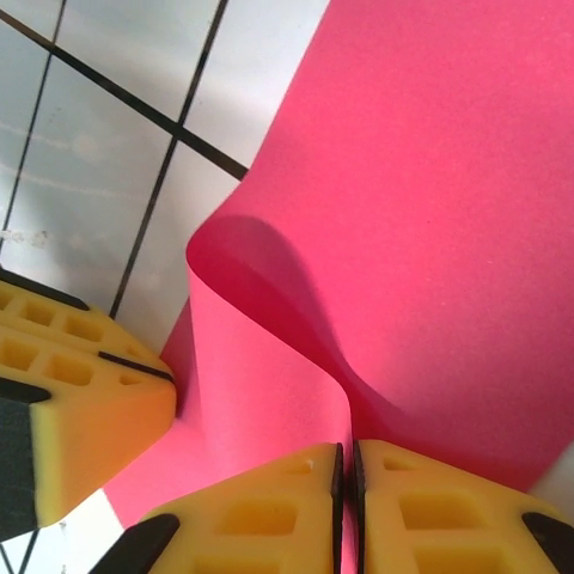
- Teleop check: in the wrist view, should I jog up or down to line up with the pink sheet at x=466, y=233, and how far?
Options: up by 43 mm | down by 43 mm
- up by 43 mm
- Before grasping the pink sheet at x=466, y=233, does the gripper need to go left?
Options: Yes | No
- No
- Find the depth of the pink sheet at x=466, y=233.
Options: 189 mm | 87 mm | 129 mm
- 87 mm
